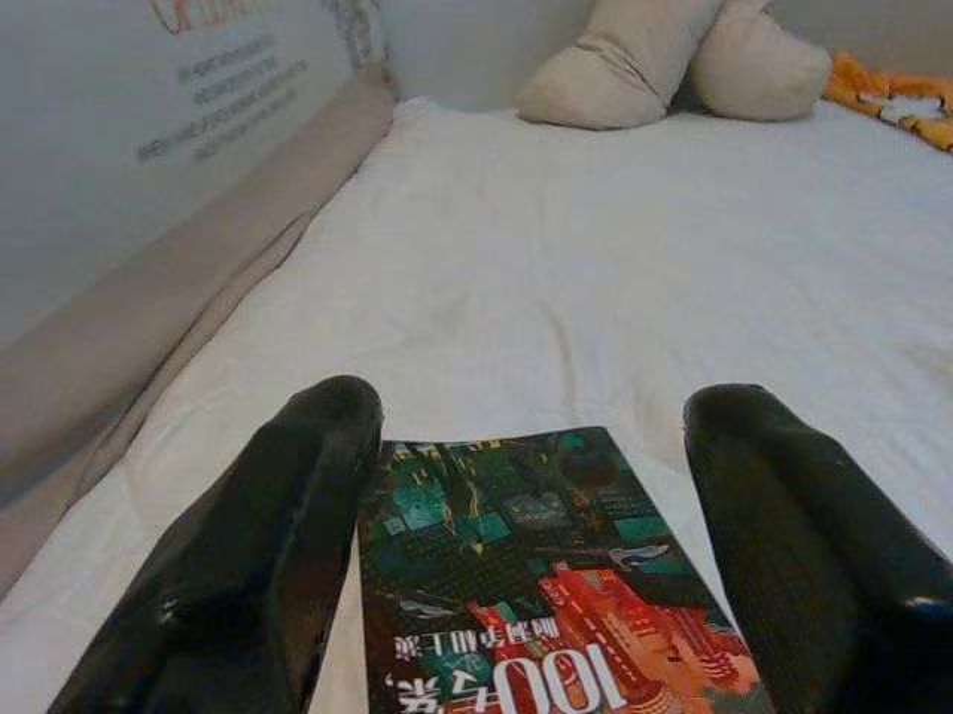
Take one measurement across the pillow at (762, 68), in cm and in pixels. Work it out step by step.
Actual size ≈ 20.2 cm
Edges: (707, 35), (815, 101)
Size in the image = √((815 − 707)² + (101 − 35)²) = 127 px
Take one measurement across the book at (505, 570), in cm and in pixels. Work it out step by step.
Actual size ≈ 14.7 cm
Edges: (361, 570), (694, 570)
Size in the image = 694 − 361 = 333 px
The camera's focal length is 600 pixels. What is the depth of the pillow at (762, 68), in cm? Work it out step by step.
Distance from the camera = focal length × actual size ÷ size in the image = 600 × 20.2 ÷ 127 = 95.4 cm
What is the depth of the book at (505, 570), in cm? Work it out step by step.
Distance from the camera = focal length × actual size ÷ size in the image = 600 × 14.7 ÷ 333 = 26.5 cm
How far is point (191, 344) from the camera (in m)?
0.443
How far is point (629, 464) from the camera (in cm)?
32.8
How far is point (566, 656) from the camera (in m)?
0.227
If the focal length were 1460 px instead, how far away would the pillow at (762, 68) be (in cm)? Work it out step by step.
Distance from the camera = focal length × actual size ÷ size in the image = 1460 × 20.2 ÷ 127 = 232.2 cm
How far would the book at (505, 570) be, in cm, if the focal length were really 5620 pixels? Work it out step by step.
Distance from the camera = focal length × actual size ÷ size in the image = 5620 × 14.7 ÷ 333 = 248.1 cm
